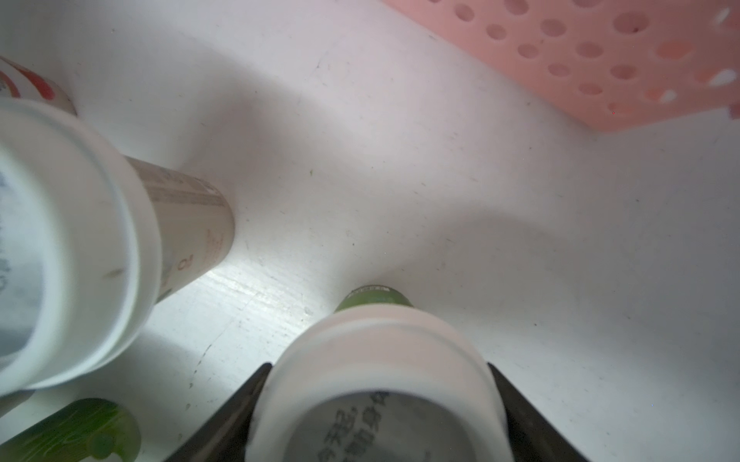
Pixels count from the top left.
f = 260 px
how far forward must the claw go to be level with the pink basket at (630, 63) Close to 3.1 cm.
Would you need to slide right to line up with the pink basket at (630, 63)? yes
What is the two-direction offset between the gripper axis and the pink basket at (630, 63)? The gripper should go 7.9 cm to the right and 9.5 cm up.
